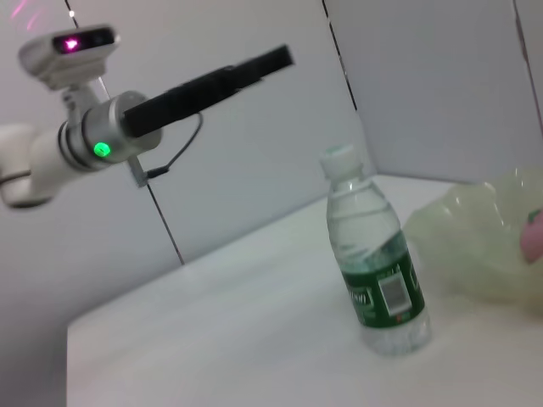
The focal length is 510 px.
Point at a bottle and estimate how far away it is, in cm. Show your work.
Position in the image: (366, 235)
Opposite edges: (336, 147), (405, 353)
Size in the image = sqrt((405 - 336)^2 + (353 - 147)^2) = 217 px
Physical size: about 18.1 cm
Distance from the camera = focal length * physical size / size in the image = 510 * 18.1 / 217 = 42.5 cm
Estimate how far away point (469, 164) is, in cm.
73.9
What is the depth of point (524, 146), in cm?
63.6
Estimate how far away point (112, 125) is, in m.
0.42
